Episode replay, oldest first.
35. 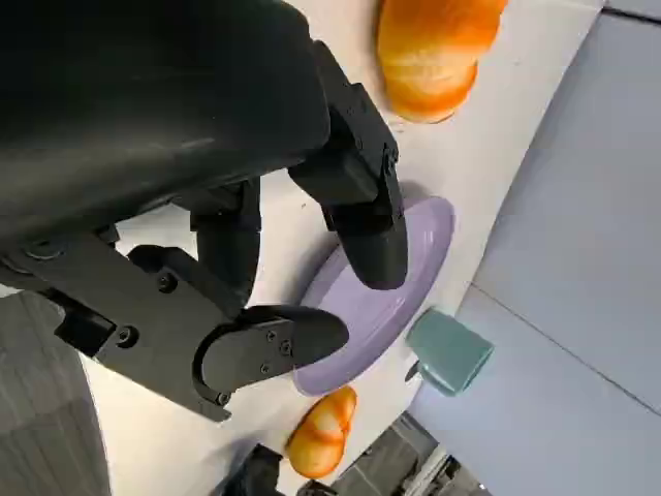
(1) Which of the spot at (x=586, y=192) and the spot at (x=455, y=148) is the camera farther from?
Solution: The spot at (x=586, y=192).
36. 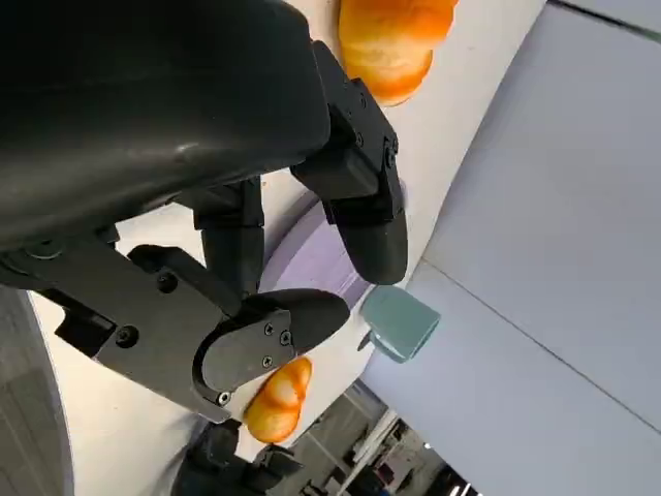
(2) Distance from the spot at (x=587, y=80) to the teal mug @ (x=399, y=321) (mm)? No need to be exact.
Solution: 371 mm.
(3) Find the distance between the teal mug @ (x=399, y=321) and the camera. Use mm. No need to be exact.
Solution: 558 mm.
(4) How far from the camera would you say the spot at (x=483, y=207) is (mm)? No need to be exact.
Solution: 596 mm.
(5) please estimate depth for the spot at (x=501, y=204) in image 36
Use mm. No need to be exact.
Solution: 576 mm.
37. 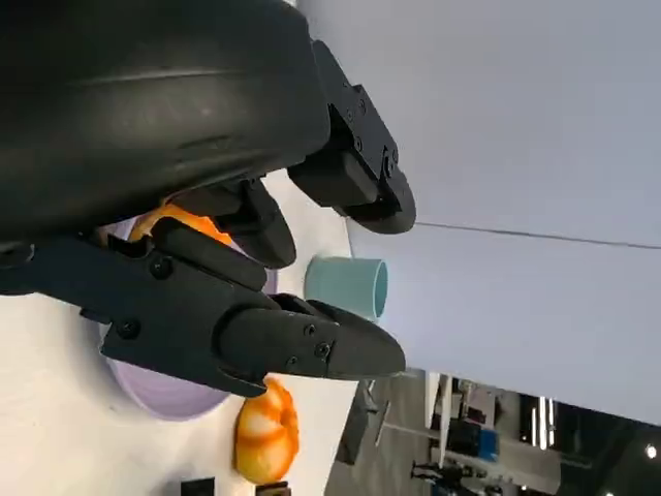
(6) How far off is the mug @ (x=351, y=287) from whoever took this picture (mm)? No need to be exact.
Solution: 509 mm.
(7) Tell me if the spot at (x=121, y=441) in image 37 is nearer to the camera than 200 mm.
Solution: No.
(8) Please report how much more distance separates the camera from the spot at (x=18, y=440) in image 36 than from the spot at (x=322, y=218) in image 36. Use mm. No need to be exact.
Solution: 931 mm.
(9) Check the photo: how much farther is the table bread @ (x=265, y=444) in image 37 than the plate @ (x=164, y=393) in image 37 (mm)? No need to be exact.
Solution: 95 mm.
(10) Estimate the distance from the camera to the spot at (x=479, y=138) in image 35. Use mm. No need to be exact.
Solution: 401 mm.
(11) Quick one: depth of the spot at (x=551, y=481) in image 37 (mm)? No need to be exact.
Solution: 3579 mm.
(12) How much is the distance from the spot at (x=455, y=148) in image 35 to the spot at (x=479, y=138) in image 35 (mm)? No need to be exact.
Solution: 45 mm.
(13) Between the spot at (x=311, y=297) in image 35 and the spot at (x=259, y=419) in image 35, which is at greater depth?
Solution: The spot at (x=259, y=419) in image 35.
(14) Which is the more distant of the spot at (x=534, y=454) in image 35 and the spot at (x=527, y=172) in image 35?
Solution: The spot at (x=534, y=454) in image 35.
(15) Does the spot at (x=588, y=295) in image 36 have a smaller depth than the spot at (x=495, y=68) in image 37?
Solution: No.
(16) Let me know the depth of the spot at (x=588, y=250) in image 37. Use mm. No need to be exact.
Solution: 510 mm.
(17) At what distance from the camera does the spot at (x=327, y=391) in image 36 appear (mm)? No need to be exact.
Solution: 740 mm.
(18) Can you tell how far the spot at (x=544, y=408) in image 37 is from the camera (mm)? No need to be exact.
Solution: 3785 mm.
